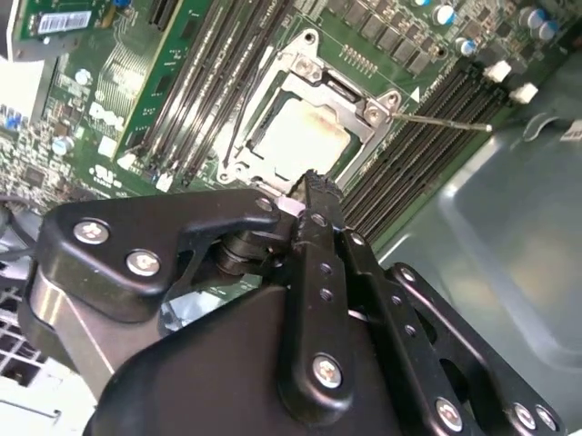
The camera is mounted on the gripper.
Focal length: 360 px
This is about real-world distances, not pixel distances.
measured distance pixel [474, 217] to pixel [464, 283]: 4.0 cm
farther item, pixel [464, 283] vs pixel [532, 372]: pixel [464, 283]
sensor-to-pixel [366, 100] distance: 19.7 cm
